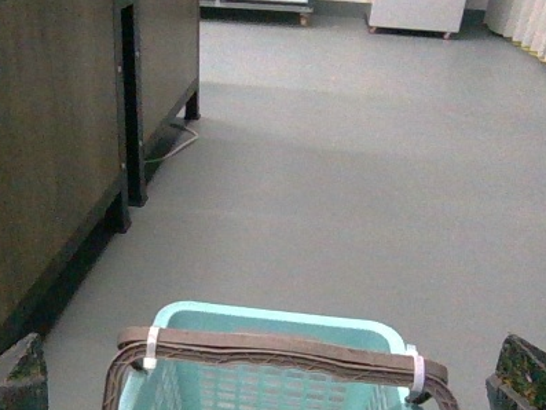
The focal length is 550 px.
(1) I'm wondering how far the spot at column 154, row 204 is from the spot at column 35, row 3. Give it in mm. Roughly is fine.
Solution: ~612 mm
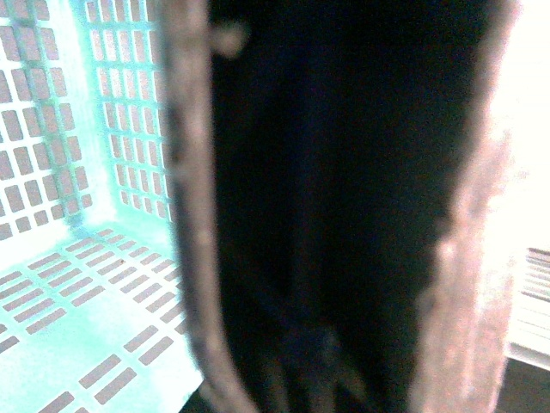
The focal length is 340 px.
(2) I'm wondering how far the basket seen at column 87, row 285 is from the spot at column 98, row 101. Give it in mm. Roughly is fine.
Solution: ~147 mm
